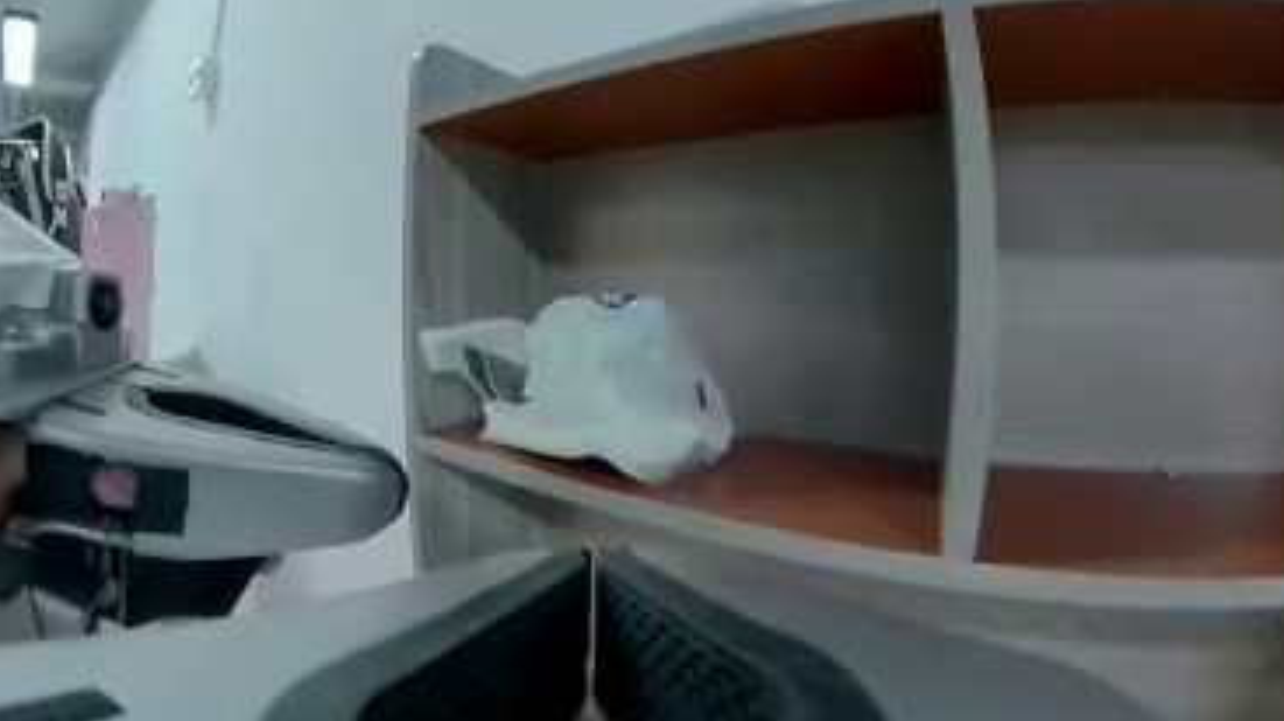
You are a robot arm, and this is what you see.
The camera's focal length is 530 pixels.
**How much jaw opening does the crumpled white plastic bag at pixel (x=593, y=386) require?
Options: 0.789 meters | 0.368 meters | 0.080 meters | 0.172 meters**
0.080 meters

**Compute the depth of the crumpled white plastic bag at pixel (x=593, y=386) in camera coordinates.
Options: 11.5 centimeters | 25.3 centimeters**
25.3 centimeters

